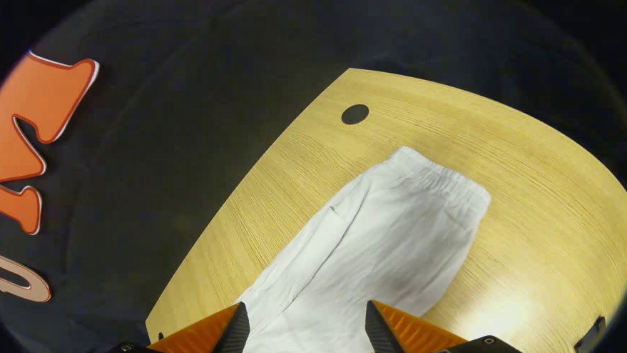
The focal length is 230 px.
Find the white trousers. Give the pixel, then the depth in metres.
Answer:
(371, 255), 0.261 metres

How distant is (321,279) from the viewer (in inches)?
10.89

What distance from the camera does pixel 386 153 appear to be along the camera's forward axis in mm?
345

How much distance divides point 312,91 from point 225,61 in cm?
24.0

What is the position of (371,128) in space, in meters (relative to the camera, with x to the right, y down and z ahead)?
(0.103, -0.100, 0.394)

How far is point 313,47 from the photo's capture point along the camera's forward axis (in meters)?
0.435

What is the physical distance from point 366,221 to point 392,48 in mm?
525

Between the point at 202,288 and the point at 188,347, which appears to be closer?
the point at 188,347

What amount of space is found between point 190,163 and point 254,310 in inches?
12.85

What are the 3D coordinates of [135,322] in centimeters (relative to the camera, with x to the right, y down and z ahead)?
(-63.3, 55.1, 45.4)

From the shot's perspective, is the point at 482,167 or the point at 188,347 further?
the point at 482,167

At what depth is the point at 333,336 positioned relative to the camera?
0.217 m

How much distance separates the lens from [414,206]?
0.875 ft

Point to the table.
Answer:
(528,184)

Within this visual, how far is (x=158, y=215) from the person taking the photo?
1.314 feet

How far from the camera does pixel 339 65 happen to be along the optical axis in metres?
0.526

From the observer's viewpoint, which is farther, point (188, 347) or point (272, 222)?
point (272, 222)

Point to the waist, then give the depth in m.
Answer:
(446, 178), 0.259 m

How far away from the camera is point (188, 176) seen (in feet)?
1.346

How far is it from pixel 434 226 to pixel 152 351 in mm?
284
